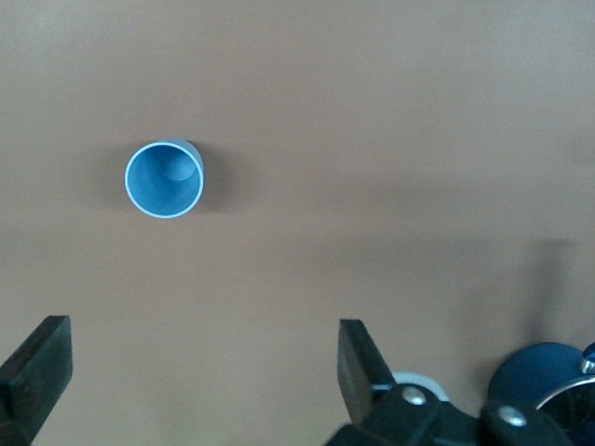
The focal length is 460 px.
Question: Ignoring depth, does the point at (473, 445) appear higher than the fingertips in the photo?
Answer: No.

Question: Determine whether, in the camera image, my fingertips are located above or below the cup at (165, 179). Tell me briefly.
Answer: The fingertips appear below the cup at (165, 179) in the camera image.

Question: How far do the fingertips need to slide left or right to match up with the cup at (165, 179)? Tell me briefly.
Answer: That's 0.074 meters left.

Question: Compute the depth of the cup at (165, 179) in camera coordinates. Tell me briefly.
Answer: About 0.552 meters from the camera.

